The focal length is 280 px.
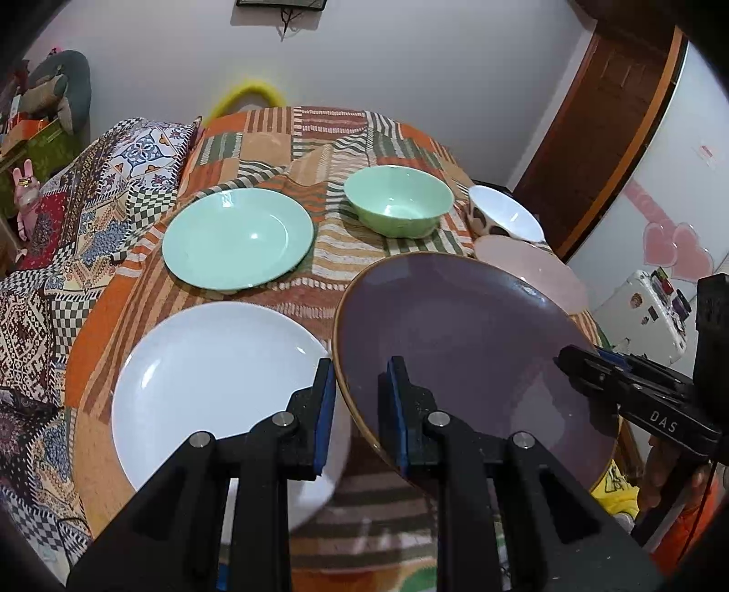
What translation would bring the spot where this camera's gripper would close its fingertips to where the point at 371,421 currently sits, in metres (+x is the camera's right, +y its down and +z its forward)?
(0.002, 0.017, -0.025)

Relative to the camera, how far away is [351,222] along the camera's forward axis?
358 mm

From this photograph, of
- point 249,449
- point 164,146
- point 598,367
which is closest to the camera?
point 249,449

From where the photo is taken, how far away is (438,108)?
4.610 ft

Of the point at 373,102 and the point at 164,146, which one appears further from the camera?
the point at 373,102

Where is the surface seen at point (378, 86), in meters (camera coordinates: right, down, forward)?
(0.070, -1.117, 1.199)

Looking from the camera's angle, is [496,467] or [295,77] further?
[295,77]

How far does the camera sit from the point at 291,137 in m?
0.577

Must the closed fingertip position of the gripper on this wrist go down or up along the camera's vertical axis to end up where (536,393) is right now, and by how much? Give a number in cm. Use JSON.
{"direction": "down", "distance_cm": 2.7}

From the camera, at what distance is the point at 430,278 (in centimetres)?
18.1

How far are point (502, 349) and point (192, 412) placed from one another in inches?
9.07

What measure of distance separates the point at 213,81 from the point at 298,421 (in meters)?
1.475

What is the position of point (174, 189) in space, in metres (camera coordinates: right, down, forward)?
(-0.384, -0.211, 0.436)

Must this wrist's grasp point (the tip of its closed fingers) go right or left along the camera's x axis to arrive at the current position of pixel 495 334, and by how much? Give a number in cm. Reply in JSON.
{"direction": "right", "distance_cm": 8.7}

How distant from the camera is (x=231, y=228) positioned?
0.311 m

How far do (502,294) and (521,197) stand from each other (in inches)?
93.21

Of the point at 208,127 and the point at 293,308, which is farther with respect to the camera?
the point at 208,127

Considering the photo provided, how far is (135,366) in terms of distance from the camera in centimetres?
16.9

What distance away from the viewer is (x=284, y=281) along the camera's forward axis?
27.6 cm

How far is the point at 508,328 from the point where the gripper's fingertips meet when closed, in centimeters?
11.0

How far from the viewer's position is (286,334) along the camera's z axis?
8.75 inches

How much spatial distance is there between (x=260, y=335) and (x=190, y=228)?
18.4 cm

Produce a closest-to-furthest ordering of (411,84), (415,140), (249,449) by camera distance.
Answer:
(249,449), (415,140), (411,84)

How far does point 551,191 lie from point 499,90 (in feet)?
2.882

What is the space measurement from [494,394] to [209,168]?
0.569 m

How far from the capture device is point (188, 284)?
0.817 ft

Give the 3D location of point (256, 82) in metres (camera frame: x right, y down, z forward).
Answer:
(-0.518, -1.008, 0.973)
